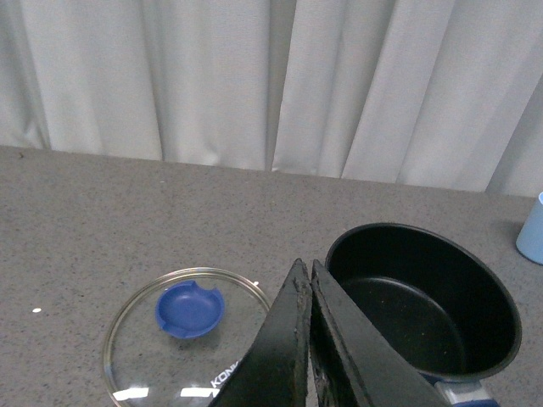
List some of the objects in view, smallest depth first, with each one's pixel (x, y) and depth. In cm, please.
glass pot lid: [143, 365], 31.0 cm
black cooking pot: [436, 303], 38.5 cm
light blue cup: [529, 242], 47.1 cm

